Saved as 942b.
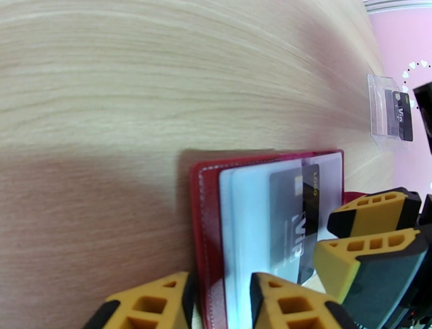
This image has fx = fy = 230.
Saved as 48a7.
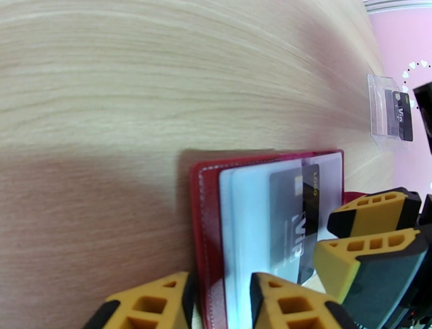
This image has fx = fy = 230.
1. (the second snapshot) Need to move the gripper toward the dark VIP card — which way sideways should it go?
Right.
